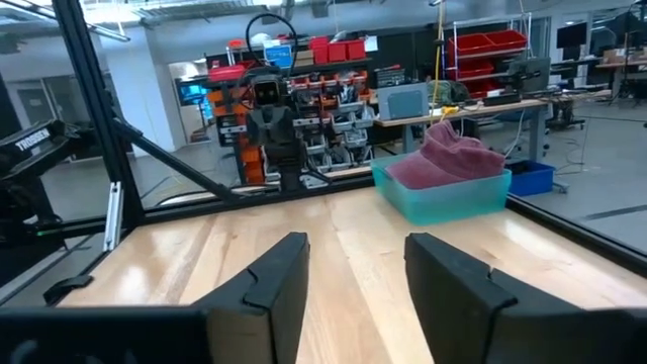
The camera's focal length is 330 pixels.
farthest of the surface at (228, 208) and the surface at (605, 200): the surface at (605, 200)
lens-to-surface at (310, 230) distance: 60 cm
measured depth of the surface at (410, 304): 37 cm
